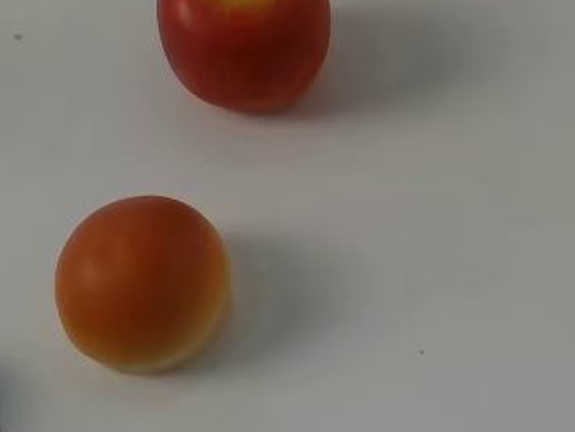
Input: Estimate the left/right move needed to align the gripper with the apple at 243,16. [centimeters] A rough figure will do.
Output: For the apple at 243,16: 6cm to the left.
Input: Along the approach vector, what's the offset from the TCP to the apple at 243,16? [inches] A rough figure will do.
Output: 13in from the fingertips.
